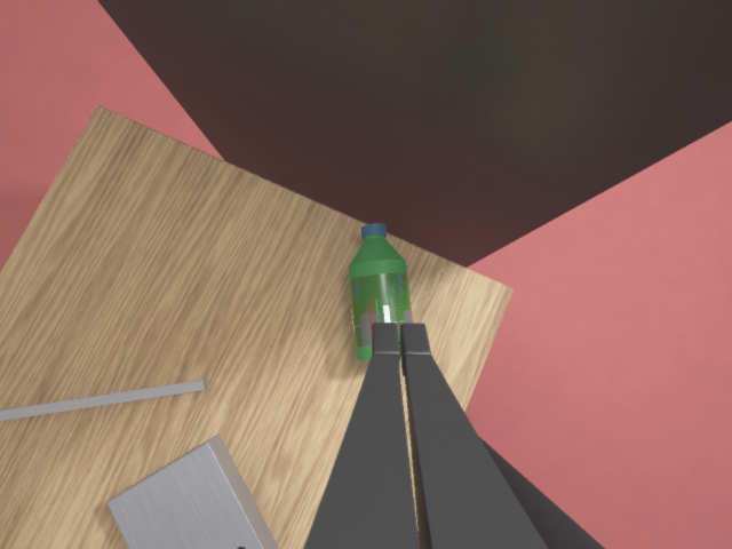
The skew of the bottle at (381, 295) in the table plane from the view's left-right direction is 84°.
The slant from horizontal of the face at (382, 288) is 2°.
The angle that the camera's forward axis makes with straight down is 8°.
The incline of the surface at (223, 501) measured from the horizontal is 0°.
